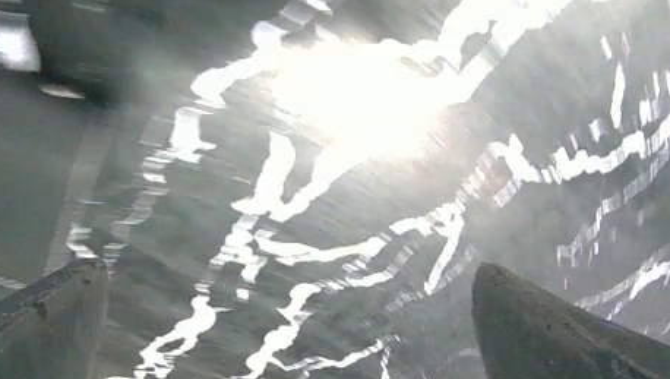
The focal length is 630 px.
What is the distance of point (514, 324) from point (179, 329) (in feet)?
0.51

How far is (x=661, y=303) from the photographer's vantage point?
261 mm

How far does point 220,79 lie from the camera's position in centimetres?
18.7

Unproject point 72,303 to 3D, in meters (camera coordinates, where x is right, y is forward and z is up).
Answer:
(-0.055, 0.128, -0.024)

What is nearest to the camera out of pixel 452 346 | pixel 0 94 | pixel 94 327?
pixel 94 327

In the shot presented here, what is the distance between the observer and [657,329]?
270 mm

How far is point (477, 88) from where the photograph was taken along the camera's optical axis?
7.81 inches

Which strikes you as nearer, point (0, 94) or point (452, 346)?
point (0, 94)

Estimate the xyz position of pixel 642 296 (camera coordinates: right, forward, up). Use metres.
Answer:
(0.122, 0.258, -0.043)

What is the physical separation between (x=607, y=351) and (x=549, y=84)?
4.84 inches

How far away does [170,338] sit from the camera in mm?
245

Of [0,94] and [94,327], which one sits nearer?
[94,327]

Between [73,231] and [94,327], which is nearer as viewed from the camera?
[94,327]

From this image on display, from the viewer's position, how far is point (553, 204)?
8.91 inches

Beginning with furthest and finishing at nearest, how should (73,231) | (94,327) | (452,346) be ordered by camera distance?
(452,346)
(73,231)
(94,327)

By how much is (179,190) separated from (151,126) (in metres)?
0.03

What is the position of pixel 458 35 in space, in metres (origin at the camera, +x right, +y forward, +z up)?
(0.036, 0.188, 0.045)

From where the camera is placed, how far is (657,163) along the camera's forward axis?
221 mm

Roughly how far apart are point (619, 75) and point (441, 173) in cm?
6.2

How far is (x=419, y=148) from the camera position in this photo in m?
0.21

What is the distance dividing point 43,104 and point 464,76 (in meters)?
0.13

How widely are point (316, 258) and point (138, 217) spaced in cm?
6.5

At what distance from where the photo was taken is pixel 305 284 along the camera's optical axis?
9.29 inches
